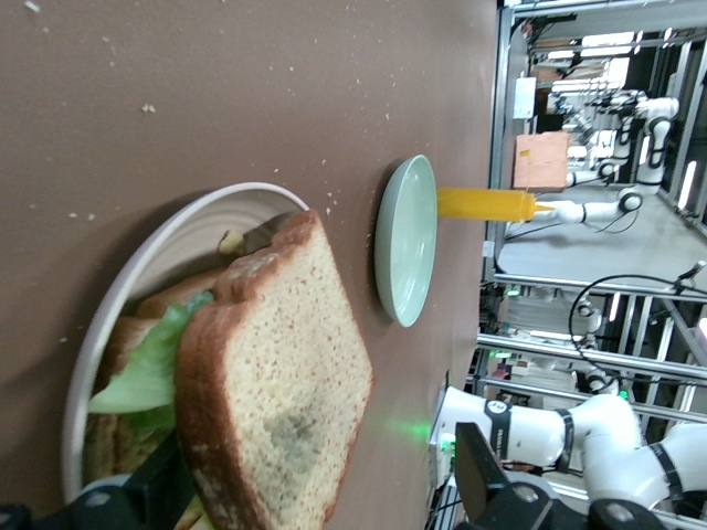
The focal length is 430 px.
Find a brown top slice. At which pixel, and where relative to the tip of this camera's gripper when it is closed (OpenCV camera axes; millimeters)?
(282, 375), offset (-18, -22, -2)

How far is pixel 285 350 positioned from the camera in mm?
167

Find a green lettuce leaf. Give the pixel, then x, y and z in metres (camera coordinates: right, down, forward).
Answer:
(150,359), at (-0.070, 0.031, 0.145)

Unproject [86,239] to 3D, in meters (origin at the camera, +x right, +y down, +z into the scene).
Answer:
(-0.102, -0.012, 0.160)

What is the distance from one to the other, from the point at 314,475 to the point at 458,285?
930 mm

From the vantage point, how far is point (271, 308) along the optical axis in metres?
0.161

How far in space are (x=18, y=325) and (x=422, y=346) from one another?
64.2 cm

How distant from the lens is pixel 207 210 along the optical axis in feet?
0.655

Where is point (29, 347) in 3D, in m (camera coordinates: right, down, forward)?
(-0.112, 0.026, 0.145)

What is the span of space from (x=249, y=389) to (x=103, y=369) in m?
0.054

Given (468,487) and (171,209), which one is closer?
(468,487)

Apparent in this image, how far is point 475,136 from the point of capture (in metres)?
1.072

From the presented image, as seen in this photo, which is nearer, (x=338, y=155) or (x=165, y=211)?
(x=165, y=211)

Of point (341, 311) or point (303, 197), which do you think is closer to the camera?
point (341, 311)

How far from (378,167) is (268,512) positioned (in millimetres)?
359

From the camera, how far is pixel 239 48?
0.229m

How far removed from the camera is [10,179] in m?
0.135

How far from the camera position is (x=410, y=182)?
52.0 centimetres

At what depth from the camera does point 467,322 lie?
1318 millimetres
